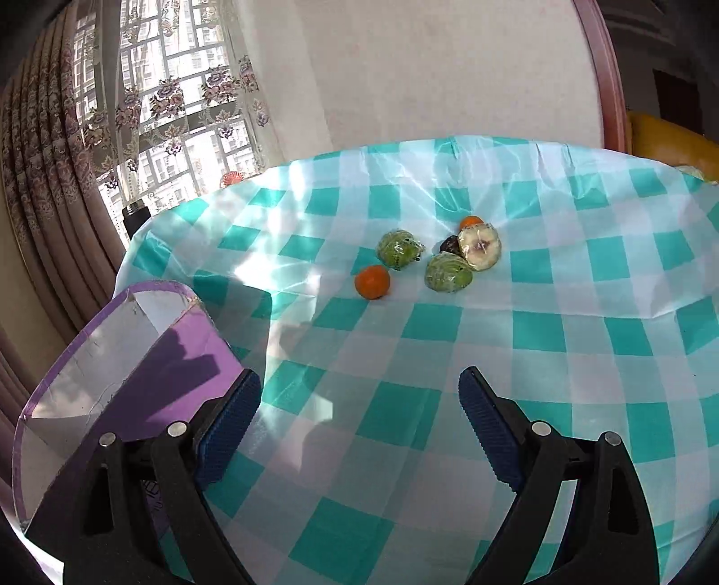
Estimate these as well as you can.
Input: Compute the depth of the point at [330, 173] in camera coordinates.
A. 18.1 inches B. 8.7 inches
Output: A. 18.1 inches
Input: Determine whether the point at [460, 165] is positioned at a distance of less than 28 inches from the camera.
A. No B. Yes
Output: B. Yes
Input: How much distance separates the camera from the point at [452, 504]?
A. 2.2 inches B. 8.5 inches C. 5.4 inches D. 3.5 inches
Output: C. 5.4 inches
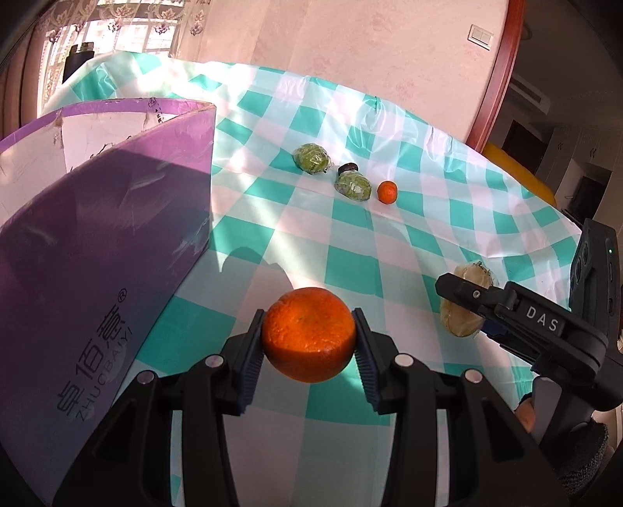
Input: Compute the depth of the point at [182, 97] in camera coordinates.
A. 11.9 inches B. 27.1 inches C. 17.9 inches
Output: A. 11.9 inches
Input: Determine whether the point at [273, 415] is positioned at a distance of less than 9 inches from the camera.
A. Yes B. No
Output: A. Yes
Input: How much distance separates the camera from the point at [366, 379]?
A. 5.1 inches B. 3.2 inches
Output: B. 3.2 inches
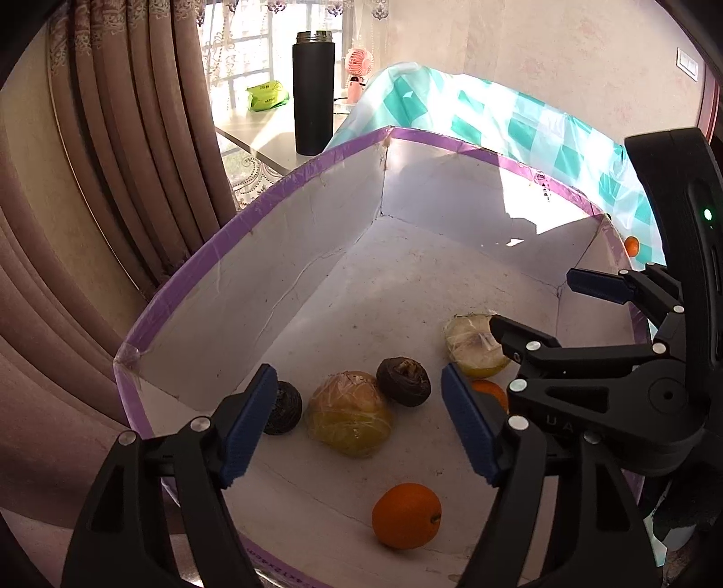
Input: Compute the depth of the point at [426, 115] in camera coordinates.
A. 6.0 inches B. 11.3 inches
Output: B. 11.3 inches
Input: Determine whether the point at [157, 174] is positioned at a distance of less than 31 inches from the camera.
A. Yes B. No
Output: A. Yes
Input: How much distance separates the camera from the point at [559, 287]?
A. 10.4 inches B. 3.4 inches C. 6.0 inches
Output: A. 10.4 inches
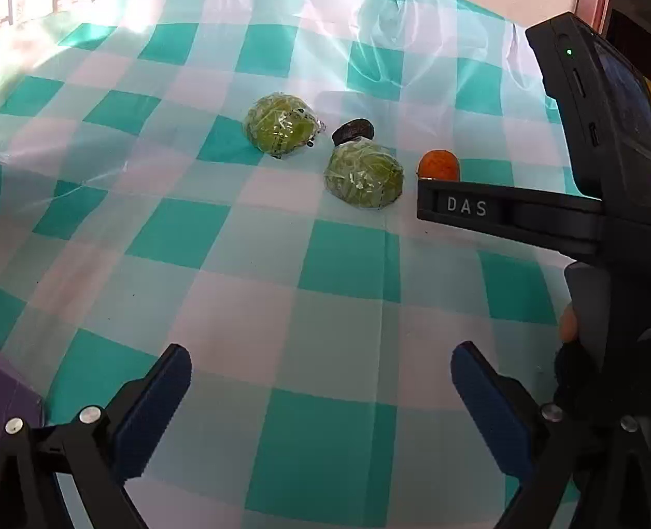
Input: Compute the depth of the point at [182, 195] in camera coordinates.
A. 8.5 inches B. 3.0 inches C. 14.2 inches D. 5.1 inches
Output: A. 8.5 inches
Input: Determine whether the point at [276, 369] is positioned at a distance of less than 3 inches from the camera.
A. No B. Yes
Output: A. No
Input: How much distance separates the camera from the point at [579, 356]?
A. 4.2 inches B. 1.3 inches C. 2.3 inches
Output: A. 4.2 inches
